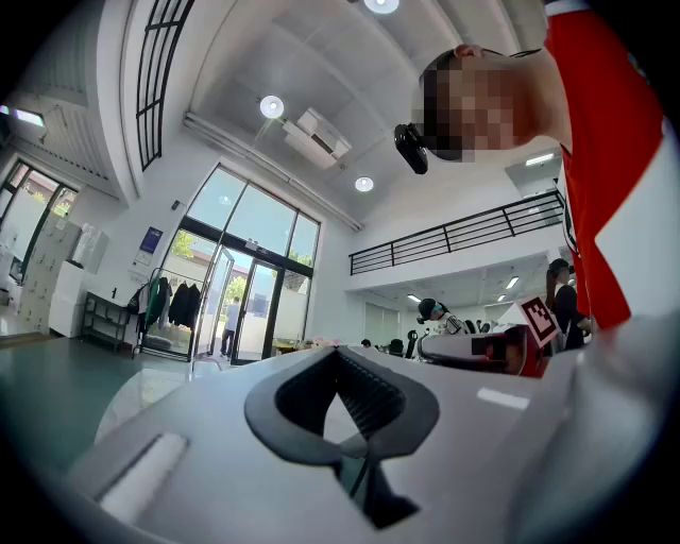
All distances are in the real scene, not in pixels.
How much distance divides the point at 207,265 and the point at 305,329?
2.828 meters

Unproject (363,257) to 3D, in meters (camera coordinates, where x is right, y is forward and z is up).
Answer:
(0.909, 5.243, 0.396)

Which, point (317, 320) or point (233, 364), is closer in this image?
point (233, 364)

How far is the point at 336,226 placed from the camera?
18.022 ft

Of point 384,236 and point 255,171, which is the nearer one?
point 255,171

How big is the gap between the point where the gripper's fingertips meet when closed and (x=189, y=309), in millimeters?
3172

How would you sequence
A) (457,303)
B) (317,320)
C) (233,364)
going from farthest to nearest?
(457,303)
(317,320)
(233,364)

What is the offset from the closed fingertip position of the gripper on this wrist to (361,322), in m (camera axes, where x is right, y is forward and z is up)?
(0.887, 5.355, -1.825)

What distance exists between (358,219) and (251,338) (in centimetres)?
529.7

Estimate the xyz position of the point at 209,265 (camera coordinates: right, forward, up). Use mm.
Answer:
(-2569, 2759, 90)

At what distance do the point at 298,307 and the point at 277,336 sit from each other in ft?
3.021

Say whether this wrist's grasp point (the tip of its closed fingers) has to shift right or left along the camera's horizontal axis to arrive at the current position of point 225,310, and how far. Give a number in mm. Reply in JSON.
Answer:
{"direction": "left", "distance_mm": 2308}

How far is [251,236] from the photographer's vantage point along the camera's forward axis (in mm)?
3604

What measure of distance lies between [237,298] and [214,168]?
307.9cm

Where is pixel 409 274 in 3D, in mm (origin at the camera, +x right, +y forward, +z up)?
(1908, 3961, -134)

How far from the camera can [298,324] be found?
4059mm

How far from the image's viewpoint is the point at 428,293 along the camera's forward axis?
18.082ft

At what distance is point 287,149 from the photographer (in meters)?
4.005

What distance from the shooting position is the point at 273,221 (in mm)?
4155

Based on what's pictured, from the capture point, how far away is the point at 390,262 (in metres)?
4.527

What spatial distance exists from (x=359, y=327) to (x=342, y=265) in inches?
88.67

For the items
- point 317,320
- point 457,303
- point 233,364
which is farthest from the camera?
point 457,303

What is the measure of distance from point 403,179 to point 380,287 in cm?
378.1

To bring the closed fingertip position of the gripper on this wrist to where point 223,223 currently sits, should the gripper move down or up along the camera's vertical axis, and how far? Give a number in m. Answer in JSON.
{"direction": "up", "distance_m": 1.093}

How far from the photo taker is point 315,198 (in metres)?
4.662

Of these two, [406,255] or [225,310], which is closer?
[225,310]

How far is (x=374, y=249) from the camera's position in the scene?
5013 mm
